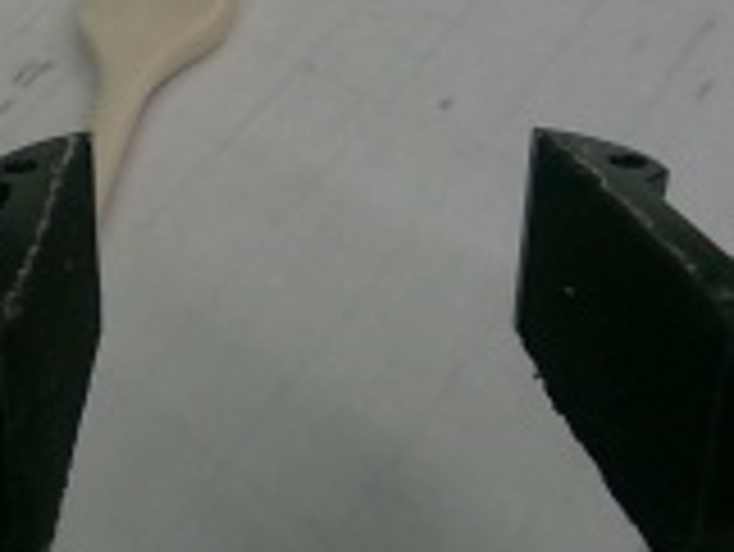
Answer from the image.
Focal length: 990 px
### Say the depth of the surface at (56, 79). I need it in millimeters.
Approximately 192 millimeters

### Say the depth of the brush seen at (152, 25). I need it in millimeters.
Approximately 192 millimeters

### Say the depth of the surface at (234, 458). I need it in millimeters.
Approximately 148 millimeters

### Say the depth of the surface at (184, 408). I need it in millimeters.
Approximately 152 millimeters

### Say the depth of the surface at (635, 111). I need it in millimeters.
Approximately 180 millimeters

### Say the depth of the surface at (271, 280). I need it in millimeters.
Approximately 164 millimeters

